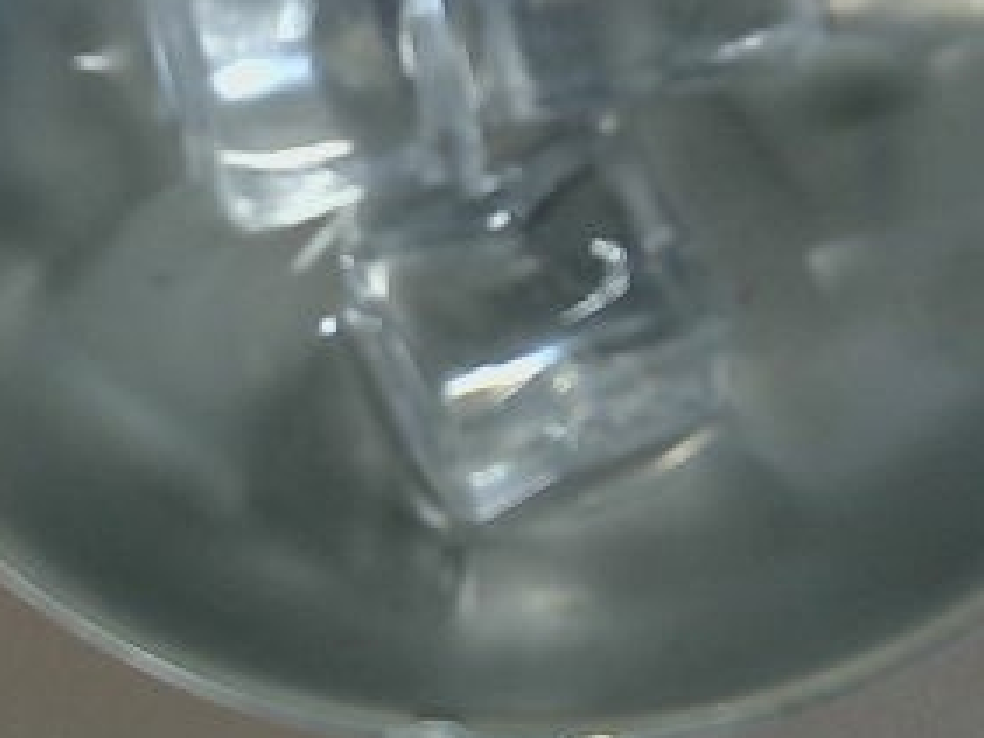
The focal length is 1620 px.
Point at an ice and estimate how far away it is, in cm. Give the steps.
Position in the image: (530, 327)
Endpoints: (378, 393), (692, 265)
Span in the image = sqrt((692 - 378)**2 + (393 - 265)**2) = 339 px
Physical span ~ 2.4 cm
Depth = focal length * physical span / span in the image = 1620 * 2.4 / 339 = 11.5 cm
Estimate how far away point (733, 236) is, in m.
0.11
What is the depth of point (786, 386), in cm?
11.0
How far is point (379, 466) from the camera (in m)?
0.11
